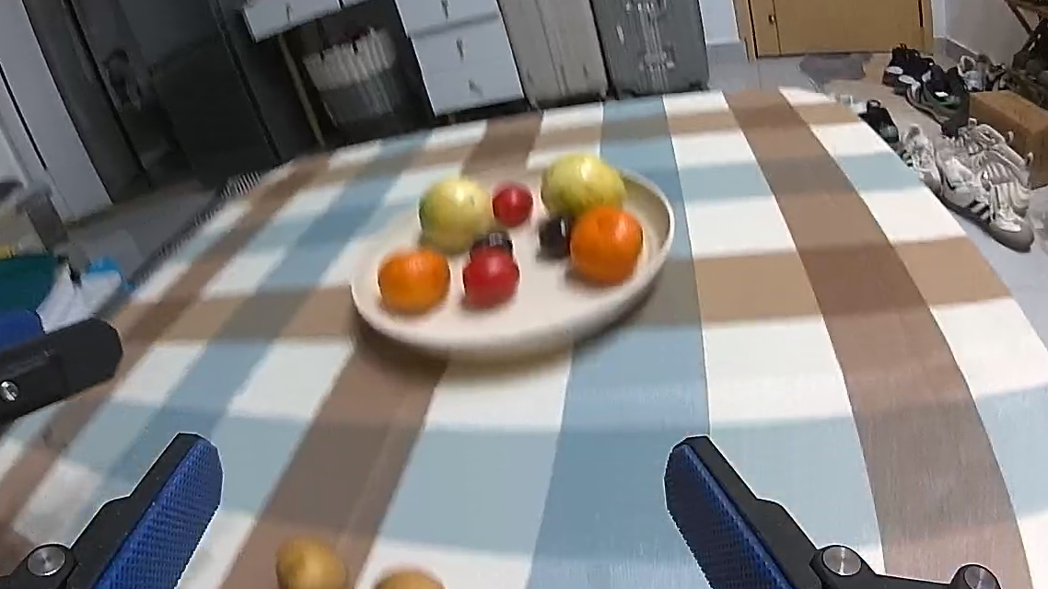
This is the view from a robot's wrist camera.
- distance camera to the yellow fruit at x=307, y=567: 16.5 cm
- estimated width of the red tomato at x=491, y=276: 2.8 cm
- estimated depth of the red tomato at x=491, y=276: 27.8 cm
